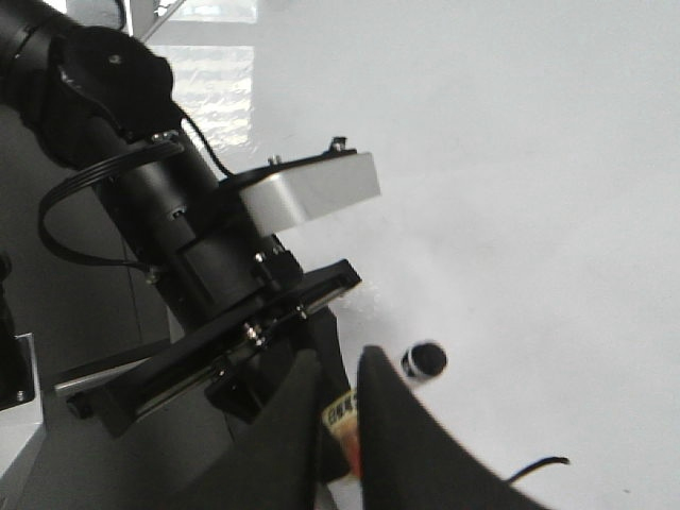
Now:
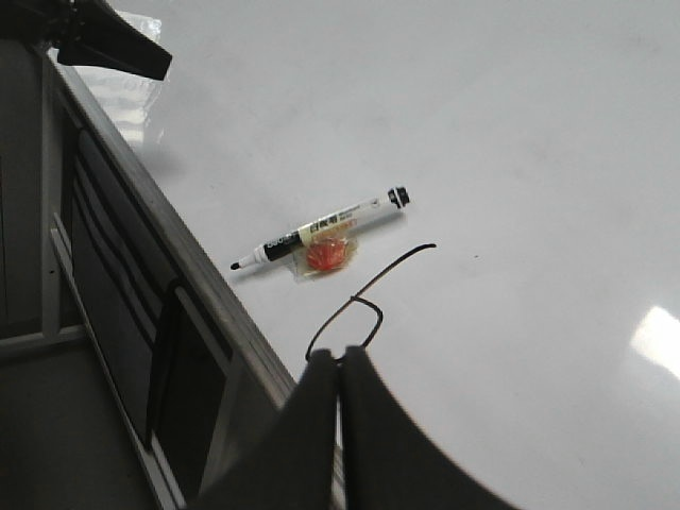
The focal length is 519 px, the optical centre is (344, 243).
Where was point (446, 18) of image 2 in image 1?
[577, 88]
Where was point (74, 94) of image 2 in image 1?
hidden
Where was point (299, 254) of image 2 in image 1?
hidden
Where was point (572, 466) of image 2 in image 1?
out of view
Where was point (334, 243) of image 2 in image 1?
hidden
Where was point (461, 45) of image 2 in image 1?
[600, 131]
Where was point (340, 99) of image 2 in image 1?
[441, 206]
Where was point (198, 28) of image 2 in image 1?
[278, 98]
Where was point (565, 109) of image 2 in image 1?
out of view
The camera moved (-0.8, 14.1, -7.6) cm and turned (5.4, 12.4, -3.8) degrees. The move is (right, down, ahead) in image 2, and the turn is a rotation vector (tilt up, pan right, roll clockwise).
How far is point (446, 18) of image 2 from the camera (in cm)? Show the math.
Match in image 1: (577, 88)
Lens distortion: small
With the camera's turn undone = (577, 88) rotated by (-5.4, -12.4, 3.8) degrees = (456, 160)
Parallax in y = 160 - 18 = 142 px
Pixels from centre = 160 - 243 = -83 px
Depth = (focal length * move down - pixels from centre * move ahead) / parallax = (519 * 14.1 - (-83) * (-7.6)) / 142 = (7317.9 - 630.8) / 142 = 6687.1 / 142 = 47.1 cm
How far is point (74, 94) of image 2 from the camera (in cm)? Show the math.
Match in image 1: hidden, so can't triangulate
Depth ~ 60.9 cm
